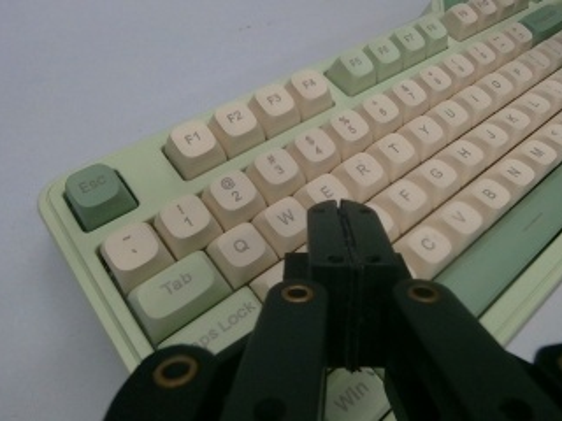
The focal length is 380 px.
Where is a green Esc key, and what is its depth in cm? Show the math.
Location: (100, 197)
Edge pixels: (86, 169), (111, 220)
Size in pixels = sqrt((111 - 86)^2 + (220 - 169)^2) = 57 px
Real size ≈ 1.9 cm
Depth = focal length * real size / size in pixels = 380 * 1.9 / 57 = 12.7 cm
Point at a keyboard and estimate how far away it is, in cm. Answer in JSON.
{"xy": [480, 123], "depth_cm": 17.9}
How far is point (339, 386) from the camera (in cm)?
10.4
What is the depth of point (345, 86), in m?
0.178
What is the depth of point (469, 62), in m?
0.196
